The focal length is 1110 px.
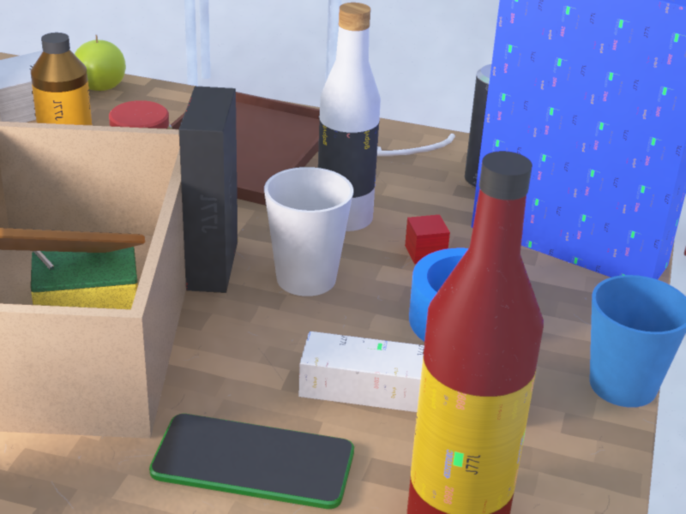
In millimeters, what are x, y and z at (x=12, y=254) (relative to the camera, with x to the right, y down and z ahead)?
(-323, -3, 1089)

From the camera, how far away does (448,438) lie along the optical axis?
0.744 metres

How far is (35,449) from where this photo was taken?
2.860 feet

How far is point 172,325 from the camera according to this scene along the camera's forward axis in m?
0.981

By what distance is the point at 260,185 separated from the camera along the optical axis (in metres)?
1.219

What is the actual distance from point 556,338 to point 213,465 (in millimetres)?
348

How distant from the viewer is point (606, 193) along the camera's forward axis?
1062mm

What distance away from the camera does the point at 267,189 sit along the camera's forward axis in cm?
102.0

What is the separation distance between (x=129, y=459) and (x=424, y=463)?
9.55 inches

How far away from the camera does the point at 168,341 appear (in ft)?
3.147

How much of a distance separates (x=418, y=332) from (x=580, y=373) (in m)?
0.147

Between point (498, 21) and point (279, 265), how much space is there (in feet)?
1.010

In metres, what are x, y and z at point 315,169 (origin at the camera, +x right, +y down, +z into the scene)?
(-0.026, -0.083, 1.056)

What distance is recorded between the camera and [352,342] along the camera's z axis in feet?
3.086

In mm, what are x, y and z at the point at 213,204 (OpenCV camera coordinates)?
(-116, -47, 1000)

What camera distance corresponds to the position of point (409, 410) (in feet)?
3.036

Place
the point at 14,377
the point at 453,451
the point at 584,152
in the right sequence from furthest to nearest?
the point at 584,152, the point at 14,377, the point at 453,451

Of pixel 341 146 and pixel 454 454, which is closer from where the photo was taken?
pixel 454 454

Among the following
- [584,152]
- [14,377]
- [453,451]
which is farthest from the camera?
[584,152]

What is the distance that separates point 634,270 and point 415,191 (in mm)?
264

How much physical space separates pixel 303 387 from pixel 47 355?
21.3cm

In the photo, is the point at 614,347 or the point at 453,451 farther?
the point at 614,347

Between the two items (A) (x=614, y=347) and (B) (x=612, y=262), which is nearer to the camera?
(A) (x=614, y=347)
